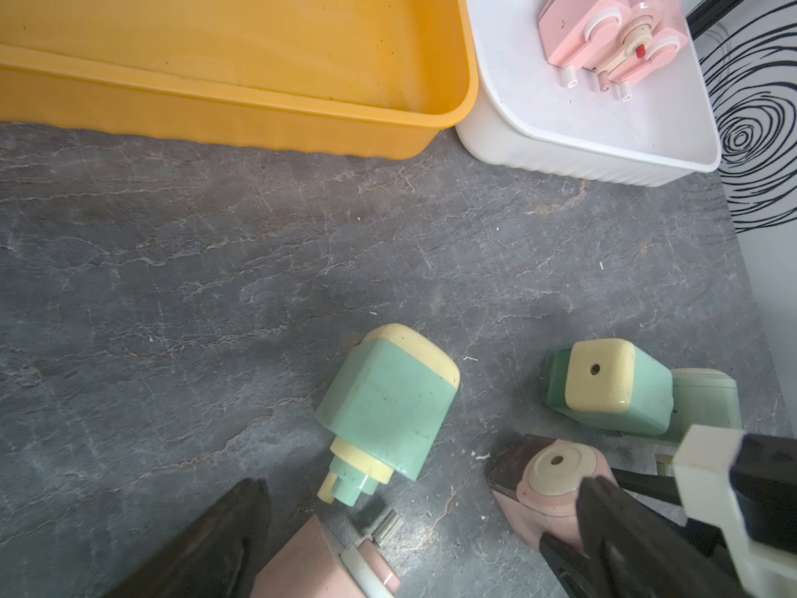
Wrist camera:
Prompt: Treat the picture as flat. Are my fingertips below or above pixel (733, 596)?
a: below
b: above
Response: b

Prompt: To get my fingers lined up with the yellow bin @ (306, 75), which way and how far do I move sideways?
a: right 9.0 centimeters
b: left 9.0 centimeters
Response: b

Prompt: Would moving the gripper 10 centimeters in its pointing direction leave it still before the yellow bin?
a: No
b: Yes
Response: b

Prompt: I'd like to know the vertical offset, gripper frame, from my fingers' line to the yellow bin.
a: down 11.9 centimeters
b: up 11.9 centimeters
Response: b

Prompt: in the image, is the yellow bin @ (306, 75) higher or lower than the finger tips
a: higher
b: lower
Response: a

